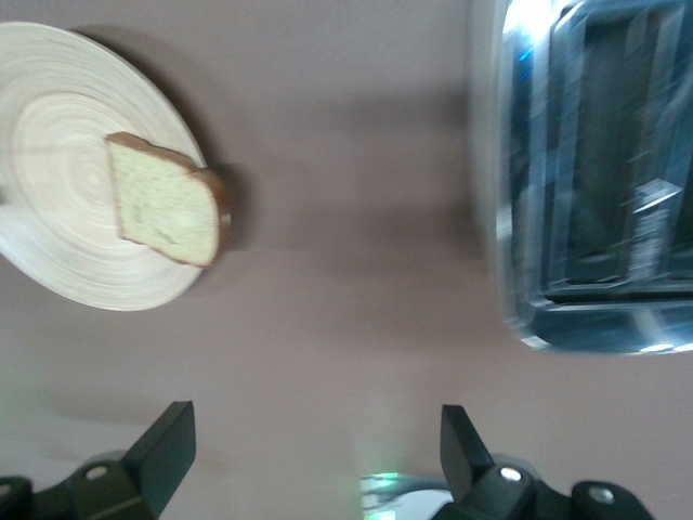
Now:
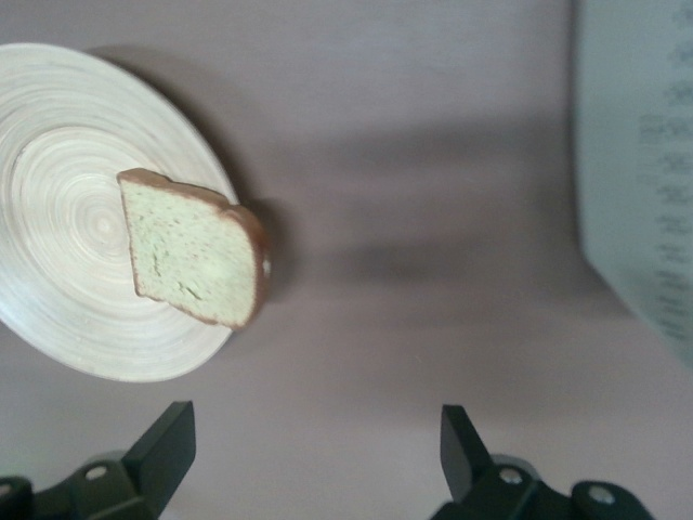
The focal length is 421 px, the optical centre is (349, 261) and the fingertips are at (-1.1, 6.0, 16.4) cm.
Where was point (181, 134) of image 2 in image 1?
[157, 106]
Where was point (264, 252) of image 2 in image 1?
[226, 207]
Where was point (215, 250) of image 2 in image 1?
[185, 203]
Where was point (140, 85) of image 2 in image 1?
[124, 65]
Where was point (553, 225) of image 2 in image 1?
[454, 195]
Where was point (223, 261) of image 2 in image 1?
[192, 213]
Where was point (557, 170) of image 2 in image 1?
[457, 149]
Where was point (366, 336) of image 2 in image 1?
[311, 281]
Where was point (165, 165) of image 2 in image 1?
[145, 130]
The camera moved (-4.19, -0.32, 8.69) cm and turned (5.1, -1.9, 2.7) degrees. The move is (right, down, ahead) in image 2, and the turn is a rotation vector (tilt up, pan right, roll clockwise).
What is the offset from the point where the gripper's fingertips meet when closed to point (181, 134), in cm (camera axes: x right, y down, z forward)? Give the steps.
Same point in image 1: (157, 106)
Lens distortion: small
With the camera's turn undone = (157, 106) rotated by (-5.1, 1.9, -2.7) degrees = (173, 158)
Shift in y = 158 - 134 = 24 px
Pixels from centre = 158 - 261 = -103 px
Depth = (focal length × move down - pixels from centre × move ahead) / shift = (421 × (-0.32) - (-103) × 8.69) / 24 = (-134.72 - (-895.07)) / 24 = 760.35 / 24 = 31.7 cm
Right of the camera ≈ -12.8 cm
Down from the camera ≈ -9.6 cm
From the fingertips = (right, down, depth) - fingertips = (-12.8, -9.6, 31.7) - (-1.1, 6.0, 16.4) = (-11.7, -15.6, 15.3) cm
If I closed now, would that point be between the fingertips? no
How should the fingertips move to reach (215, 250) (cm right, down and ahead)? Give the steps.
Same point in image 1: (185, 203)
Lens distortion: small
With the camera's turn undone = (185, 203) rotated by (-5.1, 1.9, -2.7) degrees = (200, 249)
Shift in x = 200 - 215 = -15 px
Pixels from centre = 200 - 349 = -149 px
Depth = (focal length × move right - pixels from centre × move ahead) / shift = (421 × (-4.19) - (-149) × 8.69) / (-15) = (-1763.99 - (-1294.81)) / (-15) = -469.18 / (-15) = 31.3 cm
Right of the camera = (x - centre x) × depth / focal length = (215 - 349) × 31.3 / 421 = -10.0 cm
Down from the camera = (y - centre y) × depth / focal length = (250 - 261) × 31.3 / 421 = -0.8 cm
From the fingertips = (right, down, depth) - fingertips = (-10.0, -0.8, 31.3) - (-1.1, 6.0, 16.4) = (-8.9, -6.8, 14.9) cm
If I closed now, would that point be between the fingertips? no
